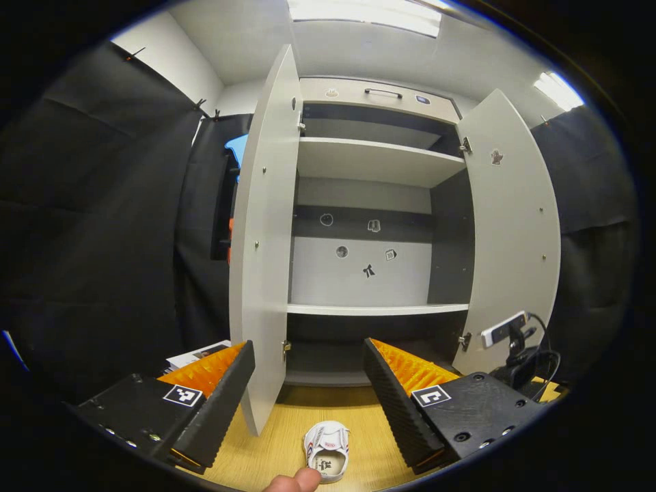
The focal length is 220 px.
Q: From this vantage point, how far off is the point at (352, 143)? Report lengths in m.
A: 0.470 metres
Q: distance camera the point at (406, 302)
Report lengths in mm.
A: 707 millimetres
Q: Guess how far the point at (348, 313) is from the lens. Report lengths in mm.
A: 411 millimetres
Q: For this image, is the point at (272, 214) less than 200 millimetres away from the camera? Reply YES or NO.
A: NO
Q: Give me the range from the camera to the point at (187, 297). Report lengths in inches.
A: 30.8 inches
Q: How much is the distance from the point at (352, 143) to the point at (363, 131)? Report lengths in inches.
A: 7.7 inches
